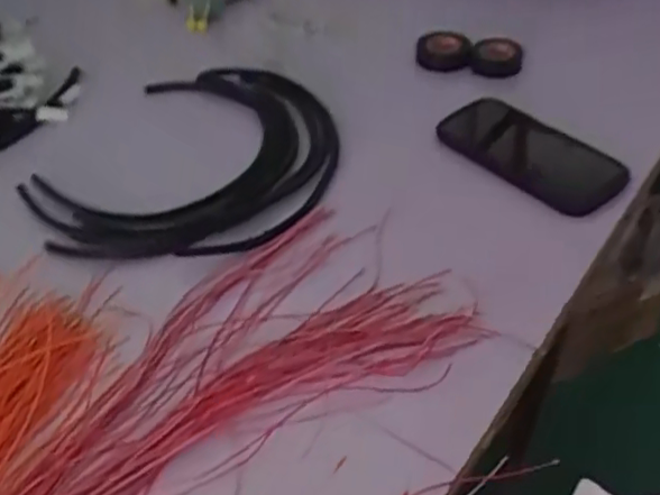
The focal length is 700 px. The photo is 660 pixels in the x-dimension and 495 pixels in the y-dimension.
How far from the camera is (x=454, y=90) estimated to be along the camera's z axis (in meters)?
0.854

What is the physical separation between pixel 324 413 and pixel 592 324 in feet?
3.292

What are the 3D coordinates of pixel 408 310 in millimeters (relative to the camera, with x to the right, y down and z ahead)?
(58, 47, 515)

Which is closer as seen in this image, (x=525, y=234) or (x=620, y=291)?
(x=525, y=234)

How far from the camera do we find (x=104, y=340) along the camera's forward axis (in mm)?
513

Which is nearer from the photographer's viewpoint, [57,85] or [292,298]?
[292,298]

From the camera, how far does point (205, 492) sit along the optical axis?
1.373ft

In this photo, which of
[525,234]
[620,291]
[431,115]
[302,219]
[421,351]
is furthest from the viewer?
[620,291]

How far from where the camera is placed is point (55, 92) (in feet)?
2.456

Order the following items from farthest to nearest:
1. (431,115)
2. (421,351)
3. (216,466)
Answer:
(431,115)
(421,351)
(216,466)

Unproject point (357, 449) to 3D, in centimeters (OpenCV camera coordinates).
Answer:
(1.7, 12.8, 43.6)

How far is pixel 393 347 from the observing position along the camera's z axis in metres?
0.494

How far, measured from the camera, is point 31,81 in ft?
2.491

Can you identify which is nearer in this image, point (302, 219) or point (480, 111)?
point (302, 219)

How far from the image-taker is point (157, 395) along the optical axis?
0.468 metres

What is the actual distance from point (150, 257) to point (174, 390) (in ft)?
0.463

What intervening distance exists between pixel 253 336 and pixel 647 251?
1.101m

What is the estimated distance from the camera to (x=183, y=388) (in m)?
0.469

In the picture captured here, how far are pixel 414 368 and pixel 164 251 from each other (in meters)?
0.229

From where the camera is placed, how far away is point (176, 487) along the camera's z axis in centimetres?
42.1

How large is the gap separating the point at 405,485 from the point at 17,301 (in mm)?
330

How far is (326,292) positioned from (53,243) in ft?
0.802

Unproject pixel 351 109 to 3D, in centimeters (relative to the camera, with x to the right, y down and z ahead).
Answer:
(3.2, -20.1, 102.7)
